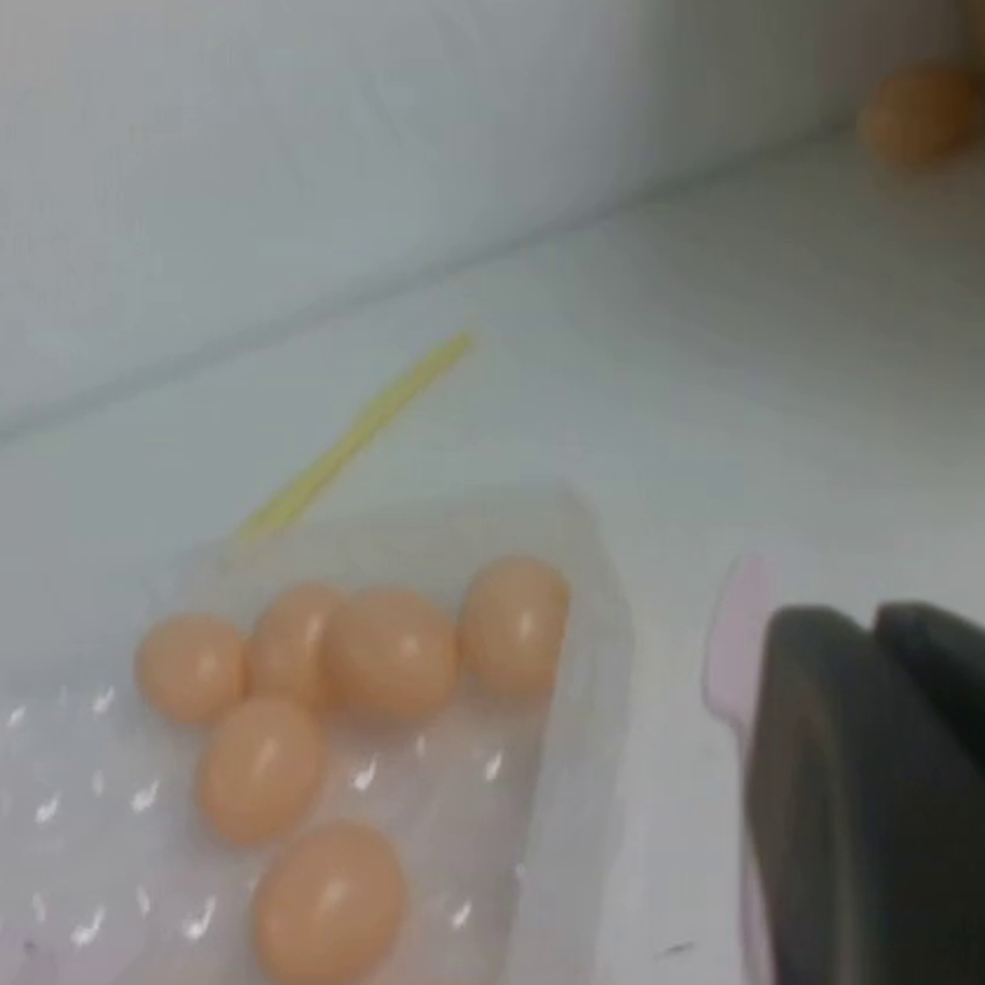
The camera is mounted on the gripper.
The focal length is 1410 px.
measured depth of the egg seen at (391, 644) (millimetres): 476
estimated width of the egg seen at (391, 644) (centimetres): 4.8
